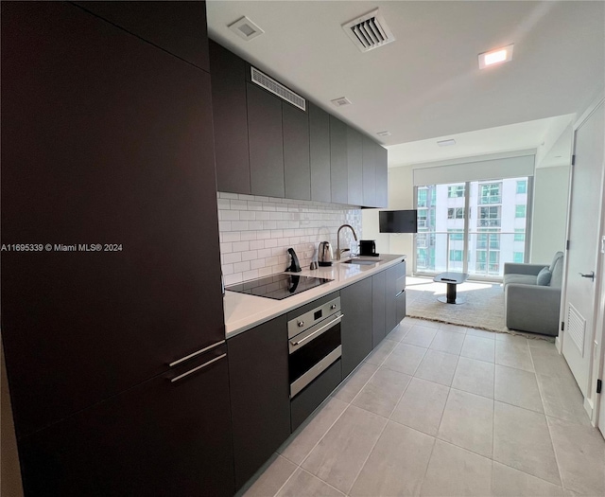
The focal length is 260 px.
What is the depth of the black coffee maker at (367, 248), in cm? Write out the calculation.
Opposite edges: (359, 253), (378, 253)
Physical span ≈ 25.6 cm
Span in the image = 378 − 359 = 19 px
Depth = focal length × physical span ÷ span in the image = 260 × 25.6 ÷ 19 = 350.3 cm
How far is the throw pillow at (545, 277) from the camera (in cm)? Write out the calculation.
Opposite edges: (544, 267), (544, 286)
Physical span ≈ 24.8 cm
Span in the image = 286 − 267 = 19 px
Depth = focal length × physical span ÷ span in the image = 260 × 24.8 ÷ 19 = 339.4 cm
